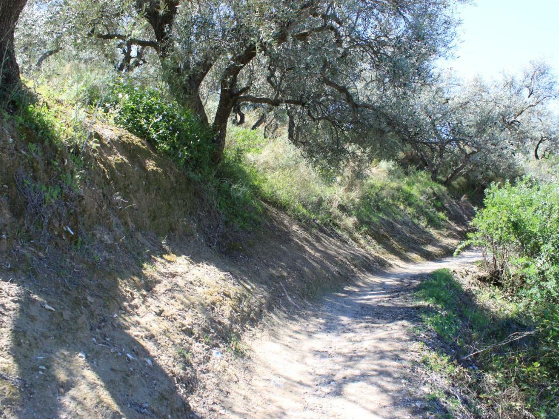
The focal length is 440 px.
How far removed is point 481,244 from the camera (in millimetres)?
11641

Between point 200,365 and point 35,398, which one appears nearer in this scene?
point 35,398

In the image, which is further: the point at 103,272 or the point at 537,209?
the point at 537,209

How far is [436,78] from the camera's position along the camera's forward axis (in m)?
9.44

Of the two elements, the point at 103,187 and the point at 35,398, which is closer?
the point at 35,398

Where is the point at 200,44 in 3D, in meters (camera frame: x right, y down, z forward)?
(-1.45, -3.04, 8.18)

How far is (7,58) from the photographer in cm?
557

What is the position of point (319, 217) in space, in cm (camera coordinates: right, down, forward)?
(130, 25, 1423)

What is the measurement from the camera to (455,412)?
477 centimetres

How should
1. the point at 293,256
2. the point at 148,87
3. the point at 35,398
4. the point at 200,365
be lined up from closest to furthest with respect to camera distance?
the point at 35,398, the point at 200,365, the point at 148,87, the point at 293,256

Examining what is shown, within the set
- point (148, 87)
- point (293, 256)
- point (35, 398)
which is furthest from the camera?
point (293, 256)

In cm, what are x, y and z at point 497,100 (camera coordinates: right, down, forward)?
(1398, -696, 2826)

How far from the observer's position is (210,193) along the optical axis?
29.0 feet

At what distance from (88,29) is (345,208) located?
11.0m

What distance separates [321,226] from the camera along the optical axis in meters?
13.9

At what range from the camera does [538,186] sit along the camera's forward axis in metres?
11.2

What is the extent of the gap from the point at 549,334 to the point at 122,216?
6555mm

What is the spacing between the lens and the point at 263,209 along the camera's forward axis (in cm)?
1104

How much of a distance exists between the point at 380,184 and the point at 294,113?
12.4 metres

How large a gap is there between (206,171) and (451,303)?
5591mm

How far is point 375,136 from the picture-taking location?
10.1m

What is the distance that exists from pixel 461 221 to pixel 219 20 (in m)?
22.7

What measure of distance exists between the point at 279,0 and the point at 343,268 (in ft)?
22.2
